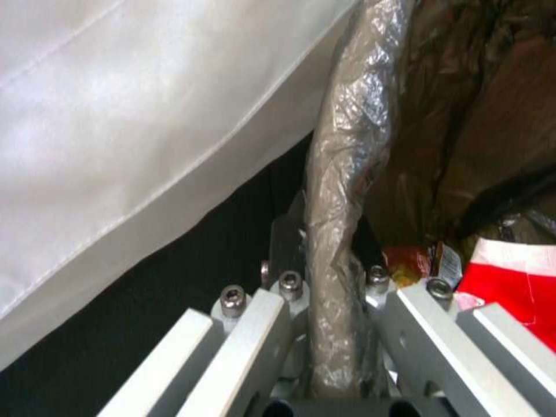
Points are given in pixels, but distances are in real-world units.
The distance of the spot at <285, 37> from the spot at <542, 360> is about 98 millimeters.
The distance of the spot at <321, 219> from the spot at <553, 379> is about 59 millimeters.
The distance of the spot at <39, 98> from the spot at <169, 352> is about 57 millimeters.
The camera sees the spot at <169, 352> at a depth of 67 millimeters.
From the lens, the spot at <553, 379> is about 60 millimeters away.
